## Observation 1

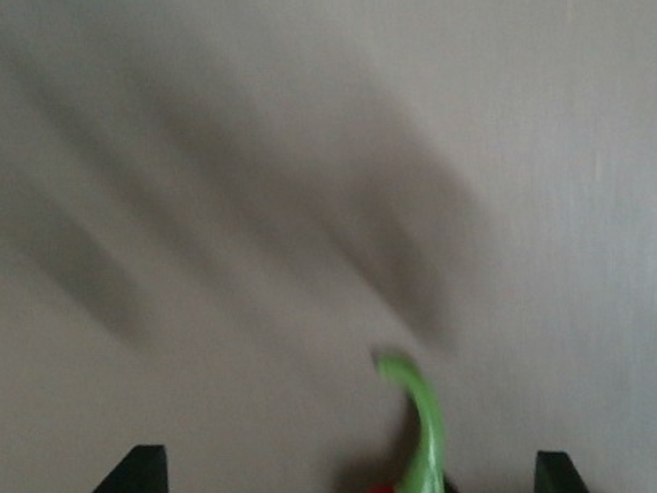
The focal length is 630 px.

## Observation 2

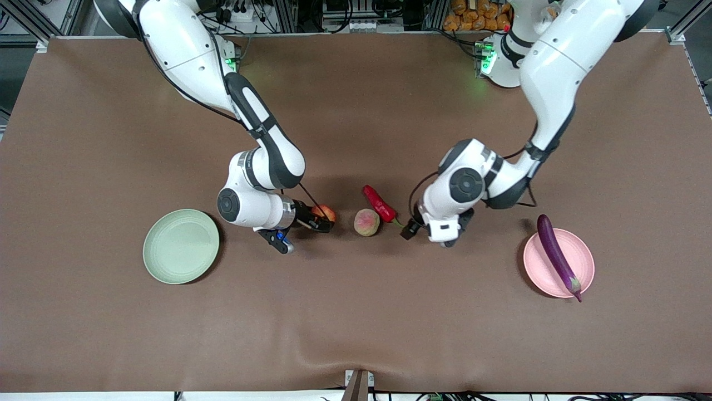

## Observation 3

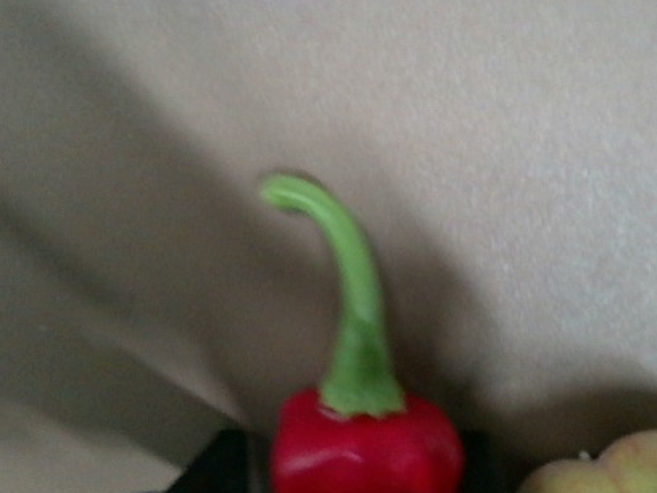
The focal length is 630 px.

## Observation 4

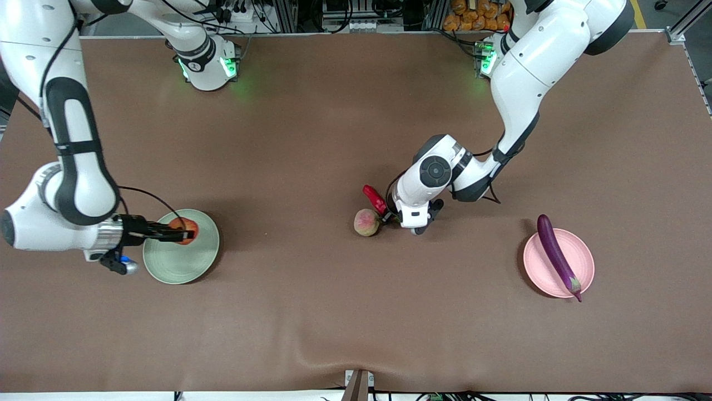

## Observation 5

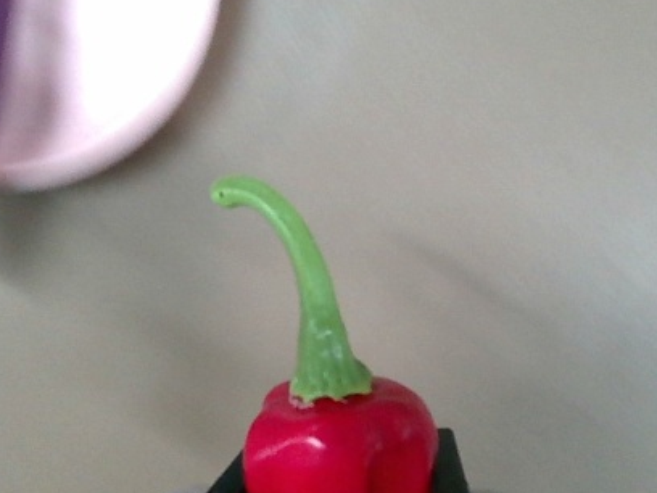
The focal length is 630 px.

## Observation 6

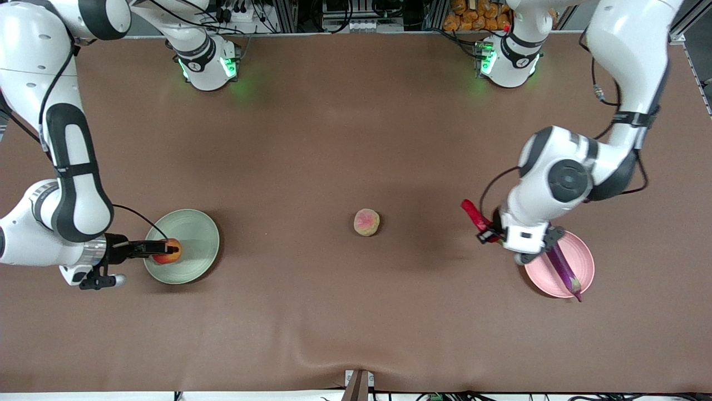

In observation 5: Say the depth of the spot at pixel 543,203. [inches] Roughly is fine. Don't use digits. Eleven inches.
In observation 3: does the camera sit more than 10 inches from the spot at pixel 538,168 No.
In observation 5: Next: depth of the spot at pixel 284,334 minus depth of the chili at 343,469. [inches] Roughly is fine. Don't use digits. Seven inches.
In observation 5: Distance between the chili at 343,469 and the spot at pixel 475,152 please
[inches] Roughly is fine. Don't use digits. Eight inches.
